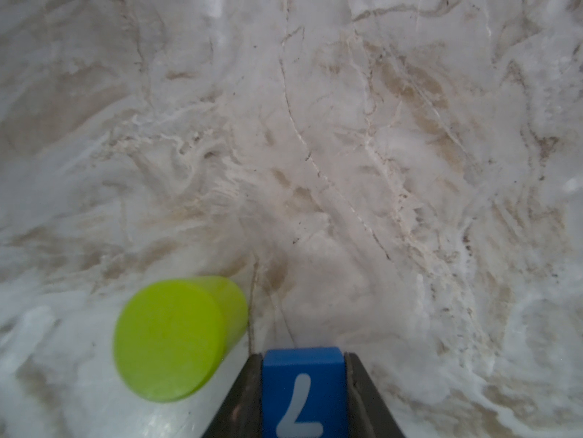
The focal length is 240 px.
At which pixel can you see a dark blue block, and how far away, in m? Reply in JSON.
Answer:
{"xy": [304, 394], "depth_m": 0.081}

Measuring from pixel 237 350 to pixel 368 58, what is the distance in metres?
0.14

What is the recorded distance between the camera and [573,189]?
0.354 ft

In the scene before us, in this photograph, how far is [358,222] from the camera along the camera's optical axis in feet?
0.35

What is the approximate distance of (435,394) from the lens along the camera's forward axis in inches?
3.76

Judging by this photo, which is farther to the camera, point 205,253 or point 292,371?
point 205,253

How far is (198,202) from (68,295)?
6.3cm

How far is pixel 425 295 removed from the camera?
102 millimetres

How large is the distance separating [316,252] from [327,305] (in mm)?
22

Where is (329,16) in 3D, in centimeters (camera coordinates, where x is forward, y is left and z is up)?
(12.6, -1.9, 9.3)

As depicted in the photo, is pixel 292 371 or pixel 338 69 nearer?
pixel 292 371

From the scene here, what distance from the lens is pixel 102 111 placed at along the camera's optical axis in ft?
0.40

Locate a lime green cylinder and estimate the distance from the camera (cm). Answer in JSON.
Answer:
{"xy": [177, 338], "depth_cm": 6.8}

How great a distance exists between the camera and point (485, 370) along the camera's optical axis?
0.10 meters

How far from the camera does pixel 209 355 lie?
0.220 feet

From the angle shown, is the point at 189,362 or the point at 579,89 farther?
the point at 579,89

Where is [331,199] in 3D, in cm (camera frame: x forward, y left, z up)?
(11.0, -1.8, 0.8)

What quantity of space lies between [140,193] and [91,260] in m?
0.03

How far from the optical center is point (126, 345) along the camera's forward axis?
69mm
